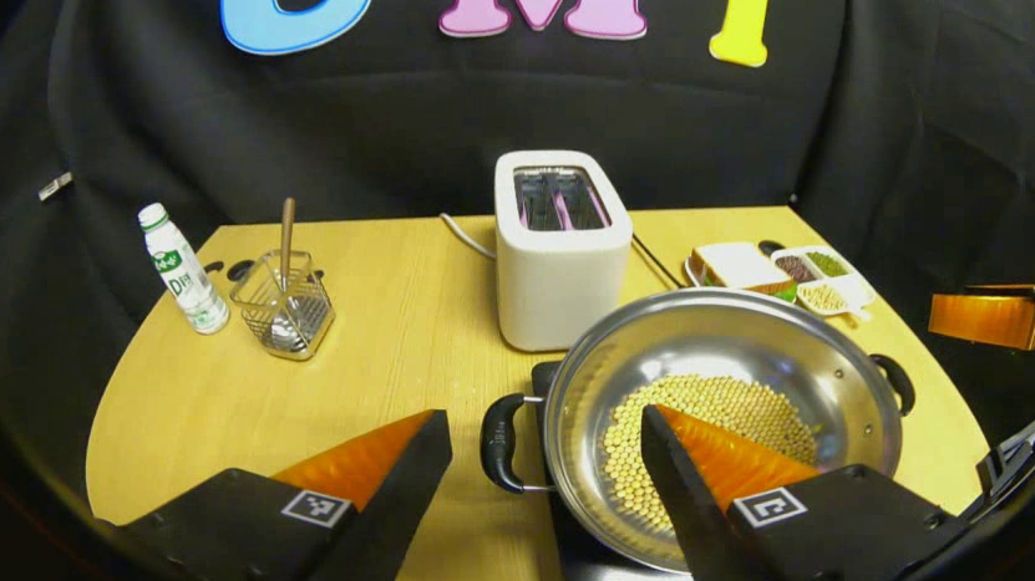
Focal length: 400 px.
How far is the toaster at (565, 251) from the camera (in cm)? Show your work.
True span ≈ 11.6 cm
Edges: (495, 248), (628, 254)
Span in the image = √((628 − 495)² + (254 − 248)²) = 133 px
Depth = focal length × true span / span in the image = 400 × 11.6 / 133 = 34.9 cm
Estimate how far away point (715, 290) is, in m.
0.311
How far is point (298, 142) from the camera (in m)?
0.625
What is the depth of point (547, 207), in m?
0.405
